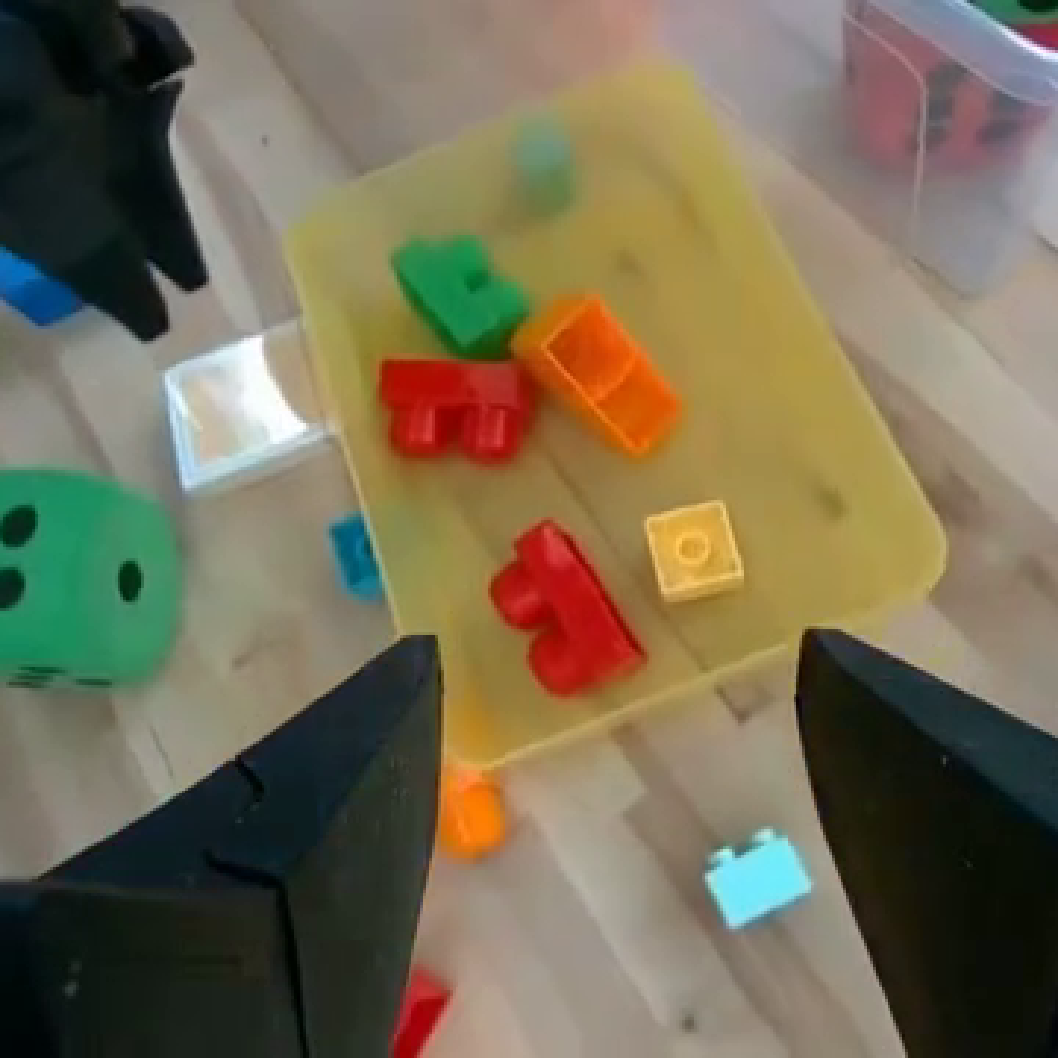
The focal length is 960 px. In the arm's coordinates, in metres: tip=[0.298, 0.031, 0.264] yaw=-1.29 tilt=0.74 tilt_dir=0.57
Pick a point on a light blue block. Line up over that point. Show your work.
Light blue block: pixel (759, 880)
Where the gripper would land: (761, 814)
Gap right in the picture ≈ 0.000 m
Gap up in the picture ≈ -0.023 m
Picture right, in the arm's axes = (cos(yaw), sin(yaw)) = (cos(-1.29), sin(-1.29)) = (0.277, -0.961)
Picture up, in the arm's axes = (-sin(yaw), cos(yaw)) = (0.961, 0.277)
Move = gap right × picture right + gap up × picture up = 0.000 × (0.277, -0.961) + (-0.023) × (0.961, 0.277) = (-0.022, -0.006) m
New position = tip + move = (0.298, 0.031) + (-0.022, -0.006) = (0.276, 0.025) m
Distance to move = √((-0.022)² + (-0.006)²) = 0.023 m
Lined up to begin with (within 0.02 m)? 0.023 ≥ 0.02, so no
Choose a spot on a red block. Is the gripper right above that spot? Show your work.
Red block: pixel (548, 598)
Where the gripper would land: (761, 814)
Gap right in the picture ≈ -0.073 m
Gap up in the picture ≈ 0.079 m
Picture right, in the arm's axes = (cos(yaw), sin(yaw)) = (cos(-1.29), sin(-1.29)) = (0.277, -0.961)
Picture up, in the arm's axes = (-sin(yaw), cos(yaw)) = (0.961, 0.277)
Move = gap right × picture right + gap up × picture up = -0.073 × (0.277, -0.961) + 0.079 × (0.961, 0.277) = (0.056, 0.092) m
New position = tip + move = (0.298, 0.031) + (0.056, 0.092) = (0.354, 0.123) m
Distance to move = √(0.056² + 0.092²) = 0.108 m
Lined up (within 0.02 m)? 0.108 ≥ 0.02, so no
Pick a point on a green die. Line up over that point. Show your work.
Green die: pixel (39, 571)
Where the gripper would land: (761, 814)
Gap right in the picture ≈ -0.255 m
Gap up in the picture ≈ 0.085 m
Picture right, in the arm's axes = (cos(yaw), sin(yaw)) = (cos(-1.29), sin(-1.29)) = (0.277, -0.961)
Picture up, in the arm's axes = (-sin(yaw), cos(yaw)) = (0.961, 0.277)
Move = gap right × picture right + gap up × picture up = -0.255 × (0.277, -0.961) + 0.085 × (0.961, 0.277) = (0.011, 0.269) m
New position = tip + move = (0.298, 0.031) + (0.011, 0.269) = (0.309, 0.300) m
Distance to move = √(0.011² + 0.269²) = 0.269 m
Lined up to begin with (within 0.02 m)? 0.269 ≥ 0.02, so no
